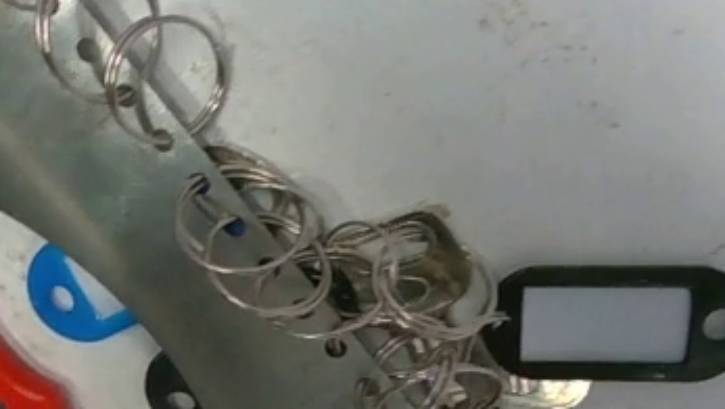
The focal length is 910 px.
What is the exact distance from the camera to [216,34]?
16.3cm

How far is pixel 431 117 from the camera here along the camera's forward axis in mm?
166

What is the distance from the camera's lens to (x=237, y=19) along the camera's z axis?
0.16 meters

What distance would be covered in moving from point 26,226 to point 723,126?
5.10 inches

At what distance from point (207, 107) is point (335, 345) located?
52mm

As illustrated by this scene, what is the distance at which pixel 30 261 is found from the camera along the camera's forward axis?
0.18 meters

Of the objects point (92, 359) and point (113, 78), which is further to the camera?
point (92, 359)

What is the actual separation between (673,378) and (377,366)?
5.6 centimetres

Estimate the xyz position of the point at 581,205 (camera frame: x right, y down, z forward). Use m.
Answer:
(0.039, 0.001, 0.170)

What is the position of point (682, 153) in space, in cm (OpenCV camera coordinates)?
(5.5, -0.8, 16.7)

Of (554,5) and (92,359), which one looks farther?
(92,359)

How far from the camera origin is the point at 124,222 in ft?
0.56

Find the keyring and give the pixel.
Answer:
(26,174)

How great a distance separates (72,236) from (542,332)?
9.3 centimetres

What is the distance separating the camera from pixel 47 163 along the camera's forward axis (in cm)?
16.9

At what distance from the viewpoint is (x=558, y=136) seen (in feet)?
0.55

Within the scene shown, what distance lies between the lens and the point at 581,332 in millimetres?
176
